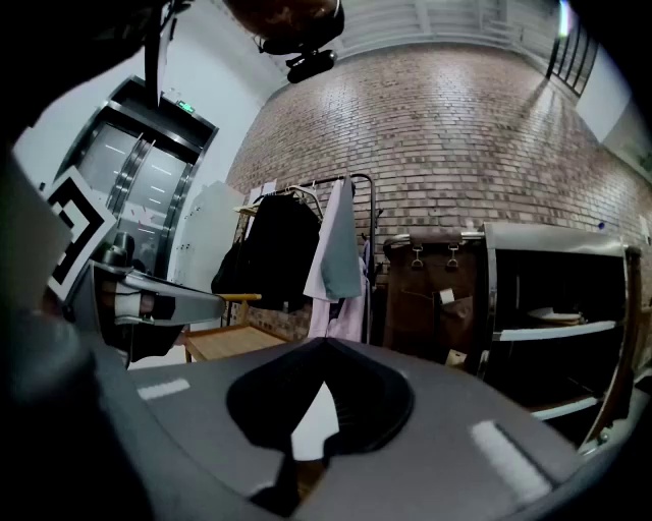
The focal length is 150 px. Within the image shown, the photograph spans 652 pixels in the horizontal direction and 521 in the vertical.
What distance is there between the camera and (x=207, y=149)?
5.911 feet

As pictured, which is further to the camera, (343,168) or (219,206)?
(219,206)

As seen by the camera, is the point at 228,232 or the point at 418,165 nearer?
the point at 418,165

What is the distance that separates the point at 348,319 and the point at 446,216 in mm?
803

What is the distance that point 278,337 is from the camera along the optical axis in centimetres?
50.2

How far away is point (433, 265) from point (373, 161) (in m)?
0.984

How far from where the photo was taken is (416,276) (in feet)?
1.400

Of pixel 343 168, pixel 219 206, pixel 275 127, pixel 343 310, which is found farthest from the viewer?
pixel 275 127

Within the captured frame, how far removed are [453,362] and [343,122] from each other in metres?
1.924

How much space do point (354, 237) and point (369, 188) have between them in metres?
0.675

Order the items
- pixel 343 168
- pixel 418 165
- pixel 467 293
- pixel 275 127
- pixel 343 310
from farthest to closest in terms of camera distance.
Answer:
pixel 275 127 > pixel 343 168 > pixel 418 165 > pixel 343 310 > pixel 467 293

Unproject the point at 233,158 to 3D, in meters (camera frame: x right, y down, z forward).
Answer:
(-1.727, -1.874, 2.254)

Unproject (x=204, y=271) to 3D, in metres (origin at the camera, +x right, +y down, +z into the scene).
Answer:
(-1.265, 0.111, 1.324)

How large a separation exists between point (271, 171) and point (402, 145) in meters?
1.376

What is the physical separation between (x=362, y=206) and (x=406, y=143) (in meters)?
0.627

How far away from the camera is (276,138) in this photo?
171.9 cm

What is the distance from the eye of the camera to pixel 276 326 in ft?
3.800

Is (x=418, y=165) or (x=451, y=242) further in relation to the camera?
(x=418, y=165)

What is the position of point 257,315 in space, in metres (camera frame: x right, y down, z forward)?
(-0.641, 0.504, 1.277)

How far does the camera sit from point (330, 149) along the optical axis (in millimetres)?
1232

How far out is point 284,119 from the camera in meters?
1.789

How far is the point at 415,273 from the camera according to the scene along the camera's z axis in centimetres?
42.9

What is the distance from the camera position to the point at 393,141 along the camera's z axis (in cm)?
97.1
